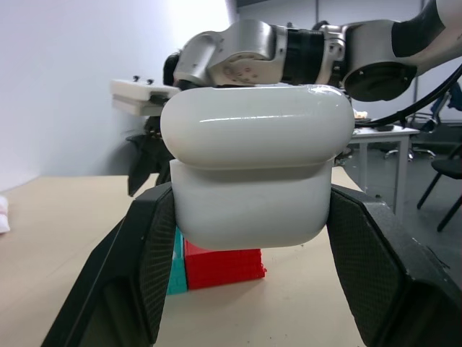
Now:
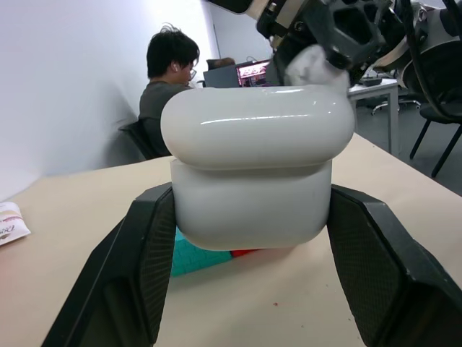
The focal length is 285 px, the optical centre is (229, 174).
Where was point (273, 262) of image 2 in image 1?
[234, 303]
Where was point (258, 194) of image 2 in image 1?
moved
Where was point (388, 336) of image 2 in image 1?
on the gripper
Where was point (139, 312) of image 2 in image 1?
on the gripper
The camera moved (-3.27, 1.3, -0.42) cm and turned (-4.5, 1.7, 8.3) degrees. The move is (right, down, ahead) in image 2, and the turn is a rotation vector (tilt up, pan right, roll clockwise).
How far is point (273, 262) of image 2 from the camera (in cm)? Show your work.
Same point in image 1: (234, 303)
Lens distortion: small
Corrected for the turn = (234, 303) rotated by (4.5, -1.7, -8.3) degrees = (242, 275)
Shift in x = 242 − 273 = -31 px
Pixels from centre = 242 − 229 = 13 px
Depth = (focal length × move right − pixels from centre × move ahead) / shift = (285 × (-3.27) − 13 × (-0.42)) / (-31) = (-931.95 − (-5.46)) / (-31) = -926.49 / (-31) = 29.9 cm
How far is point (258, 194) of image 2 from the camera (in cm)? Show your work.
Same point in image 1: it moved, so can't triangulate
Depth by eye ≈ 8.3 cm
